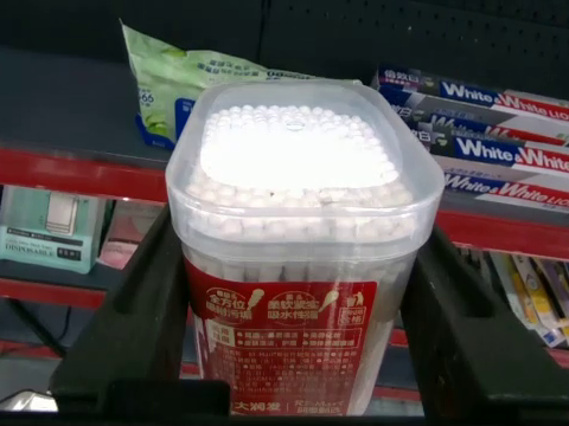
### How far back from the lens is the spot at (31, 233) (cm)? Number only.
69.3

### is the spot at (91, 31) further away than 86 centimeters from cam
no

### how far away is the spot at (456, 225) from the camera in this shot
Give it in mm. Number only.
424

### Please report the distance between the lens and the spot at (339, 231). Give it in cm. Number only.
8.6

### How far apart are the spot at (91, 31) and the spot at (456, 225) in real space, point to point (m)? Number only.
0.486

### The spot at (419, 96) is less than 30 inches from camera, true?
yes

